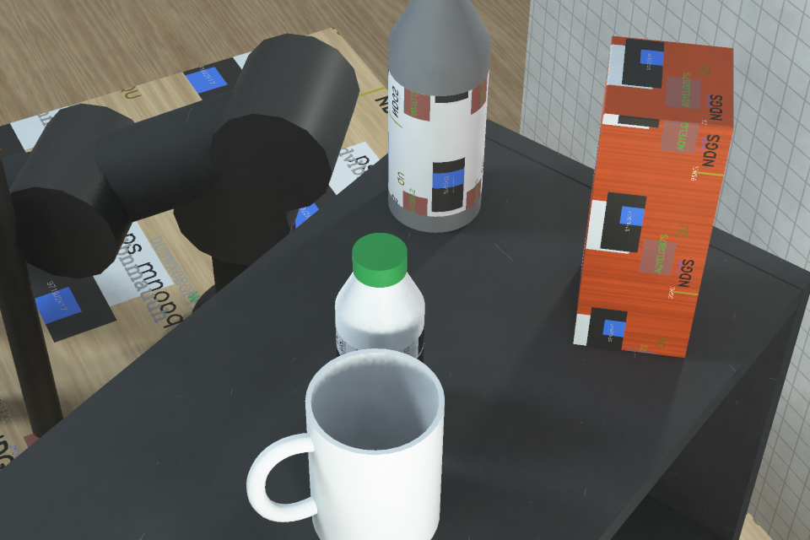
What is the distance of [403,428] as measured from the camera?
834 mm

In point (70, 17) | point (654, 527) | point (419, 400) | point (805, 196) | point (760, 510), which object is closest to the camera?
point (419, 400)

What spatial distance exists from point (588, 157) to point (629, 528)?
2.478 feet

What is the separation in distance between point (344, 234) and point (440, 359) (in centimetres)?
13.2

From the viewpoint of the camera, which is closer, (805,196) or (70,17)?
(805,196)

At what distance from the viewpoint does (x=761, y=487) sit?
1735 mm

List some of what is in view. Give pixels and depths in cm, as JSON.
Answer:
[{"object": "mug", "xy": [360, 480], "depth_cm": 76.1}]

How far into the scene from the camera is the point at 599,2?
1703 mm

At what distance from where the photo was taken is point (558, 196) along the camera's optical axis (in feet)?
3.400

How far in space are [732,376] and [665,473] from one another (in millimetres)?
274

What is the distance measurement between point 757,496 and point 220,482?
1.051 meters

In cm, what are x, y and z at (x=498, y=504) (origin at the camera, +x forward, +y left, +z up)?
(84.4, -5.4, -13.5)

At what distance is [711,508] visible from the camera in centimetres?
116.3

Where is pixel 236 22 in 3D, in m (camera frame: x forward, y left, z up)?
(2.757, 0.317, 0.466)

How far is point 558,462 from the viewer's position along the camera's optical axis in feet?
2.842

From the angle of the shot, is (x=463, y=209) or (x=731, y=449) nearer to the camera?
(x=463, y=209)

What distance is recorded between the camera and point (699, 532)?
3.866 feet

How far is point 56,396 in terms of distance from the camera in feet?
4.082
